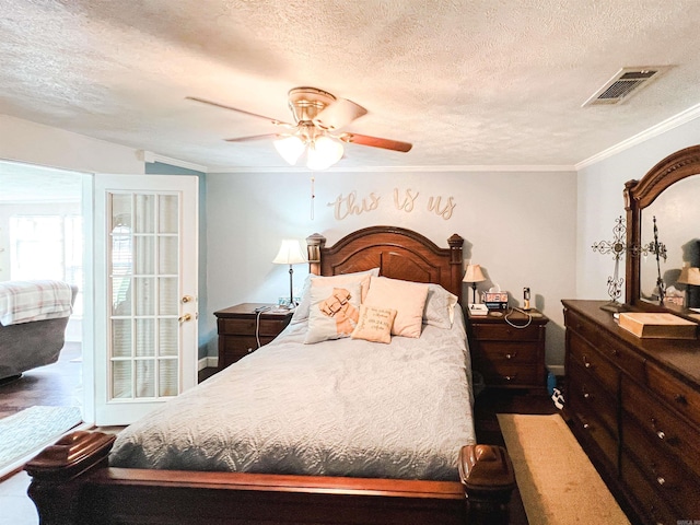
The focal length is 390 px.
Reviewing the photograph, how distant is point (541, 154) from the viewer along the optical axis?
11.0ft

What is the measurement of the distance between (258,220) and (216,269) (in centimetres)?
75

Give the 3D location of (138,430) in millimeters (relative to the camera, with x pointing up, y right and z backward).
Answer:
(-673, -849, -1546)

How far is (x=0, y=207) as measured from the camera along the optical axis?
20.7 ft

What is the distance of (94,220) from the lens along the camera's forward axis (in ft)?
9.85

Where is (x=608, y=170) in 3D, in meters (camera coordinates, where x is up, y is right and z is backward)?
(0.78, 2.18, -3.25)

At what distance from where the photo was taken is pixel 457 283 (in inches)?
151

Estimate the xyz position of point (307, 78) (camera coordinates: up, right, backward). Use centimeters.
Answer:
(84, -19, -176)

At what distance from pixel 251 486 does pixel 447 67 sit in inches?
70.6

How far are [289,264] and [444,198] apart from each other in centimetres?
174

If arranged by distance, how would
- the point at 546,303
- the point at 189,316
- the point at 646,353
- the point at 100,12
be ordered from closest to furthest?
the point at 100,12, the point at 646,353, the point at 189,316, the point at 546,303

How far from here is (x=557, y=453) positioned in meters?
2.65

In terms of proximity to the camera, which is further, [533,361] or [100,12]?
[533,361]

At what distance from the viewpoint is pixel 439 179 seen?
398cm

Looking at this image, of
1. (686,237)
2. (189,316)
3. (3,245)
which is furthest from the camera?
(3,245)

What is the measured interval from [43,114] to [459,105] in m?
2.50

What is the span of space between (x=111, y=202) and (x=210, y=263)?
1447 millimetres

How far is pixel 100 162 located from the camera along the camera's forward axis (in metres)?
3.04

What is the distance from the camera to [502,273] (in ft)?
13.0

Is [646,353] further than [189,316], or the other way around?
[189,316]

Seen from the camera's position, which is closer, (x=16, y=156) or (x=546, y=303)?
(x=16, y=156)

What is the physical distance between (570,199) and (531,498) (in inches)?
111

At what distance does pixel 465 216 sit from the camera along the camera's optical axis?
397cm
